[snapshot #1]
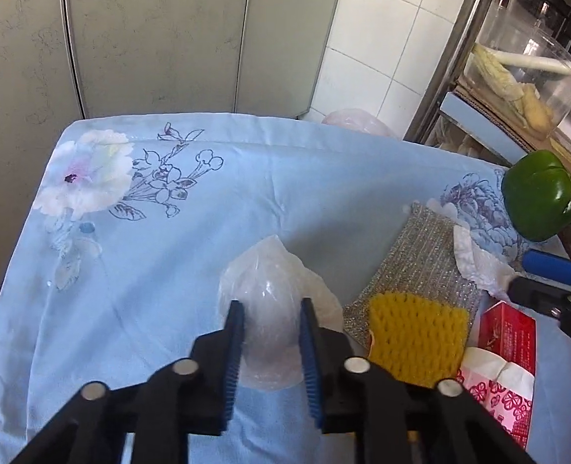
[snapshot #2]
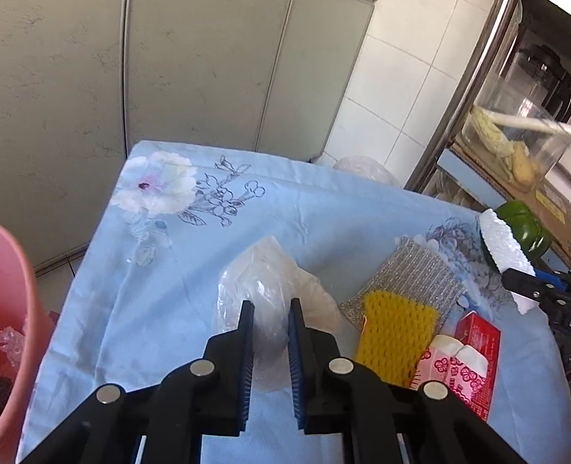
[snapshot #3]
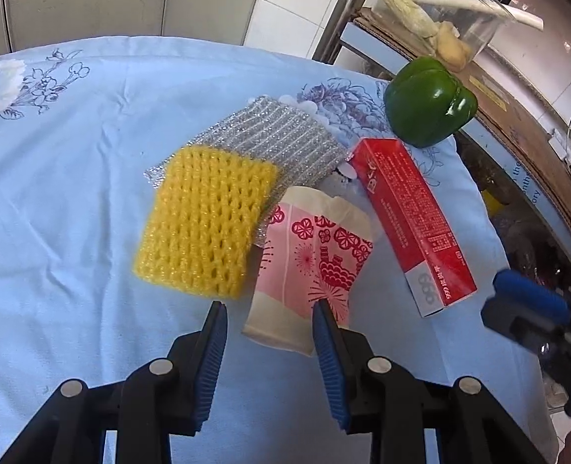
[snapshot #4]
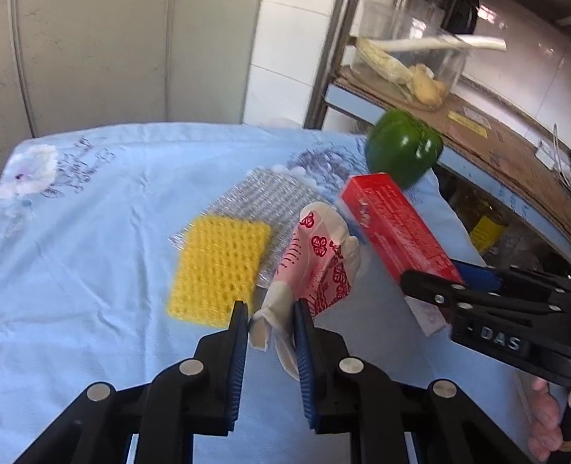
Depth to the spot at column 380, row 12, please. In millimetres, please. 440 millimeters
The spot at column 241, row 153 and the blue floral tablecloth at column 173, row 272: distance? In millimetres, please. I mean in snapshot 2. 158 millimeters
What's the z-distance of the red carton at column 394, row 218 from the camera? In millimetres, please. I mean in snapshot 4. 224 millimeters
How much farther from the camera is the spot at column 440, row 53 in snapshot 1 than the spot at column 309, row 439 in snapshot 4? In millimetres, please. 500 millimeters
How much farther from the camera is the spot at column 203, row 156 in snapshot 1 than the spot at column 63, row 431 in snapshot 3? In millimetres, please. 165 millimeters
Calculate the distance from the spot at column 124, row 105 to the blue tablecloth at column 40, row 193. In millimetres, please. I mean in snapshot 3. 92 millimeters
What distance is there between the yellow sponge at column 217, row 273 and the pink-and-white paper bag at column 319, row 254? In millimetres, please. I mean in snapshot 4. 77 millimeters
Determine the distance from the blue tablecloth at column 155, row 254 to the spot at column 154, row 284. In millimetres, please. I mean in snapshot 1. 19 millimeters
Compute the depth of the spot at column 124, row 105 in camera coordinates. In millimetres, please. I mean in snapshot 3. 191 millimeters
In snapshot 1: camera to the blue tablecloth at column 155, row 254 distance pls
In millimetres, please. 164 millimeters
